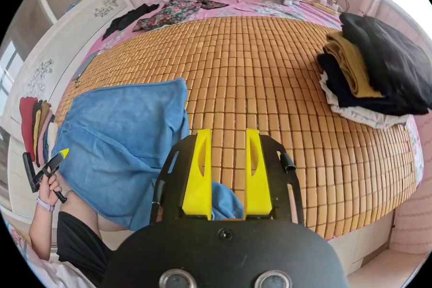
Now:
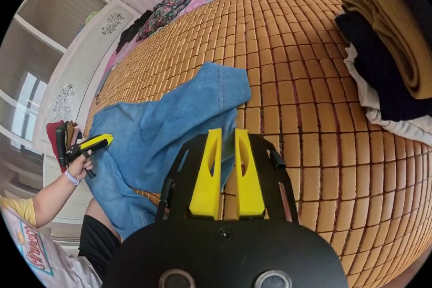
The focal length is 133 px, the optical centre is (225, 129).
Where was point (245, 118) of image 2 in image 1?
[266, 105]
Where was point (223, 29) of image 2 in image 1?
[240, 45]
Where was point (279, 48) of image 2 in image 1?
[282, 69]
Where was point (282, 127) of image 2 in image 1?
[288, 111]
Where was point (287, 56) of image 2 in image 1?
[288, 75]
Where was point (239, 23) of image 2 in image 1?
[252, 44]
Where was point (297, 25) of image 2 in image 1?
[292, 56]
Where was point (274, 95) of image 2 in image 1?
[282, 94]
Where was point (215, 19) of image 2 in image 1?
[231, 35]
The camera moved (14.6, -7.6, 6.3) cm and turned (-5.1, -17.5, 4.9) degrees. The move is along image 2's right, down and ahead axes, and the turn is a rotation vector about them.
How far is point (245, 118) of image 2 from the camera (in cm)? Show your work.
Match in image 1: (266, 105)
Lens distortion: small
Corrected for the turn = (266, 105) rotated by (5.1, 17.5, -4.9) degrees = (315, 81)
Disparity in x = 315 − 245 = 70 px
Pixels from centre = 315 − 225 = 90 px
Depth = (focal length × move right − pixels from centre × move ahead) / disparity = (133 × 14.6 − 90 × 6.3) / 70 = (1941.8 − 567) / 70 = 1374.8 / 70 = 19.6 cm
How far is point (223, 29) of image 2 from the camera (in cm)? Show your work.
Match in image 1: (240, 45)
Lens distortion: too large to triangulate
Depth by eye ≈ 28.5 cm
